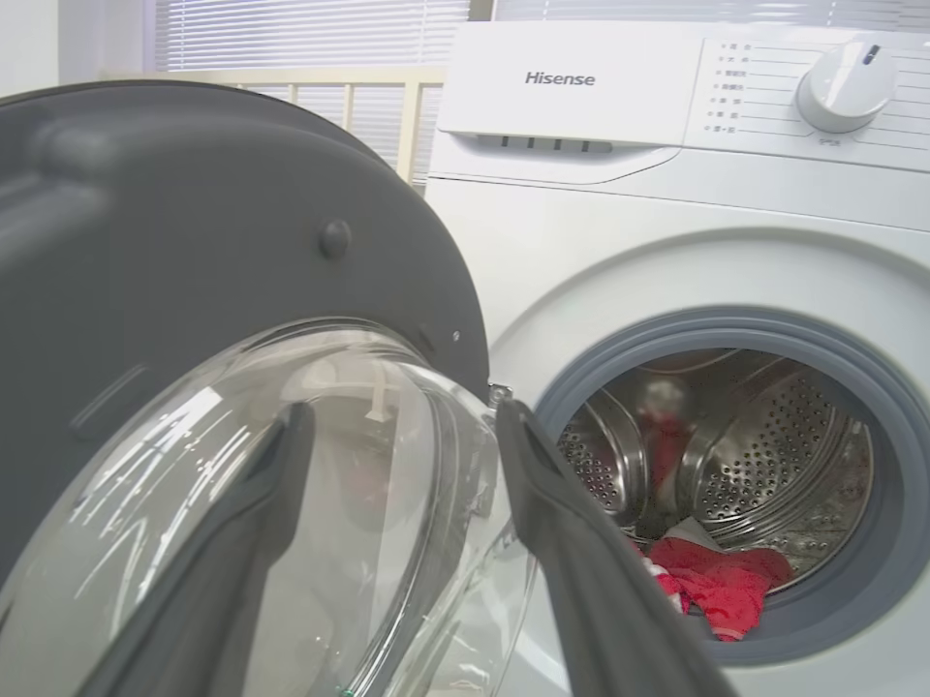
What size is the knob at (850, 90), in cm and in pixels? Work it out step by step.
Physical size ≈ 5.3 cm
Edge pixels: (818, 59), (875, 115)
Size in pixels = √((875 − 818)² + (115 − 59)²) = 80 px
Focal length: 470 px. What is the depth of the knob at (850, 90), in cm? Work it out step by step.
Depth = focal length × physical size / size in pixels = 470 × 5.3 / 80 = 31.1 cm
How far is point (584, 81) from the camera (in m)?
0.358
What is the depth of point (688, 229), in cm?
34.1
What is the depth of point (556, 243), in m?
0.378
